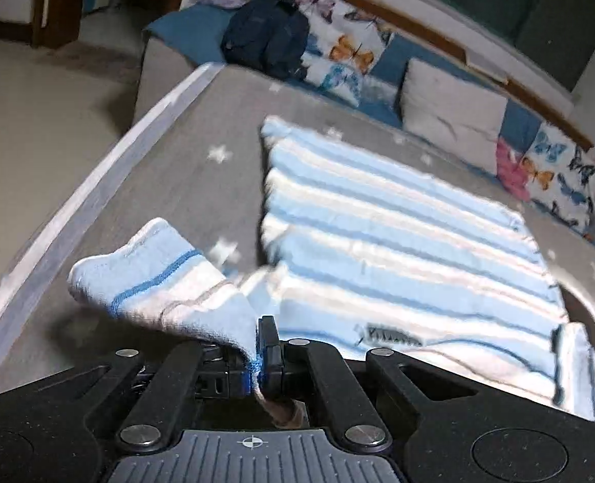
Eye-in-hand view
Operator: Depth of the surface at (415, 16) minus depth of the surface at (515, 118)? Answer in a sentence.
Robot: The gap is 0.28 m.
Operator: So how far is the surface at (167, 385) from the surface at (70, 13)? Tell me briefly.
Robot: Roughly 2.58 m in a straight line.
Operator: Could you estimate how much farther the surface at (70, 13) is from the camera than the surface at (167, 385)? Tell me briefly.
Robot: Something like 1.67 m.
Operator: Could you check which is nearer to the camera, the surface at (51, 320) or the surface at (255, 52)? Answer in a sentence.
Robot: It's the surface at (51, 320).
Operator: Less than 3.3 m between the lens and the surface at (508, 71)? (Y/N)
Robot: Y
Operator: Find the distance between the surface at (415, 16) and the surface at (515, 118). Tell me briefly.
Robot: Roughly 0.90 m in a straight line.
